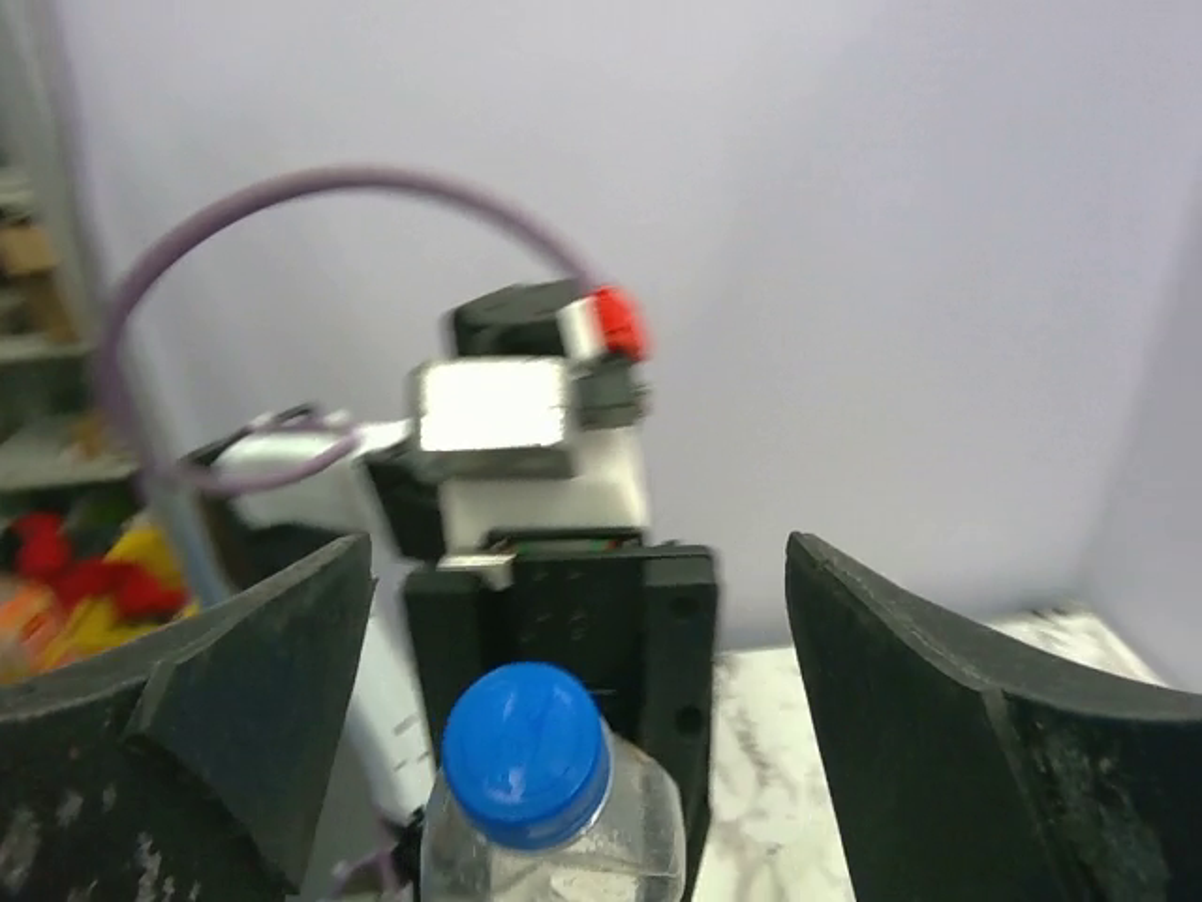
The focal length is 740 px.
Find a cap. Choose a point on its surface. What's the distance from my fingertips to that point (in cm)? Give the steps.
Where the fingertips would meet: at (577, 553), depth ≈ 14.9 cm
Cap: at (523, 737), depth ≈ 12.9 cm
Forward = object depth − fingertip depth = 12.9 − 14.9 = -2.0 cm
Right of the fingertips ≈ -0.9 cm
Down from the fingertips ≈ 3.0 cm
Straight-line distance = √(forward² + right² + down²) = √((-2.0)² + (-0.9)² + 3.0²) = 3.7 cm
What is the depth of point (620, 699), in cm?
22.2
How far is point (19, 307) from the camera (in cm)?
194.0
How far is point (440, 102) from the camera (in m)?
0.604
